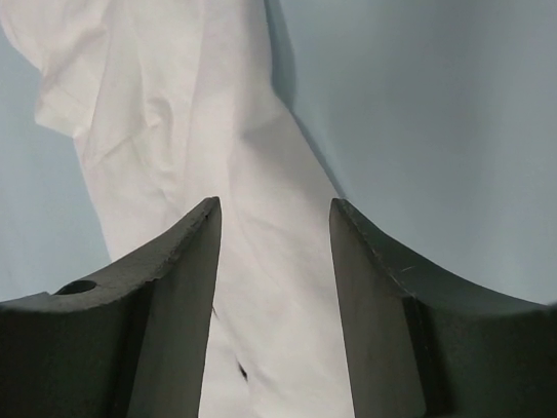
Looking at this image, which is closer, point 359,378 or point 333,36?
point 359,378

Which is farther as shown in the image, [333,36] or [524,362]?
[333,36]

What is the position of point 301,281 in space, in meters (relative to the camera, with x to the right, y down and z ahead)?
(0.014, 0.045, 0.250)

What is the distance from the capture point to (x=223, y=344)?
0.959ft

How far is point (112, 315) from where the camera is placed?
61 millimetres

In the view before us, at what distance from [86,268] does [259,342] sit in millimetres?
197

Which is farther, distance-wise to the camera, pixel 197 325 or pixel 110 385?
pixel 197 325

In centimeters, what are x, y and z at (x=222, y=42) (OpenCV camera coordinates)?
(-3.4, -9.9, 23.5)

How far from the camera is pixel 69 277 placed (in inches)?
15.38

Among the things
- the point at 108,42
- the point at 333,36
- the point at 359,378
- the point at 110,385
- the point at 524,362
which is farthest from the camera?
the point at 108,42

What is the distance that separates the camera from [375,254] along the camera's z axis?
92 millimetres

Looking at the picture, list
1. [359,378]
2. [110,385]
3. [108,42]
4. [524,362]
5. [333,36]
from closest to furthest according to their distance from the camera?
[524,362], [110,385], [359,378], [333,36], [108,42]

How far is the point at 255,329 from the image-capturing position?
0.896 ft

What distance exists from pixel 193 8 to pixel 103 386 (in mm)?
241

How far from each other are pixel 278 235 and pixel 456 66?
0.446 feet

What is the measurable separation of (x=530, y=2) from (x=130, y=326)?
19.8 cm

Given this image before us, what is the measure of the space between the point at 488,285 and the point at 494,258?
0.046ft

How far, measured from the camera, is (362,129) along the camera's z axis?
216mm

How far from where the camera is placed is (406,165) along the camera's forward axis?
207 millimetres

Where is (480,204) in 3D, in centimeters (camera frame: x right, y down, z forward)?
(9.7, -0.2, 19.2)

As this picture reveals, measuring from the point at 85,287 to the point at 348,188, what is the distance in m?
0.173

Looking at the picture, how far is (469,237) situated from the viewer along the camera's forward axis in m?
0.197

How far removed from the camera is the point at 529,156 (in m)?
0.178
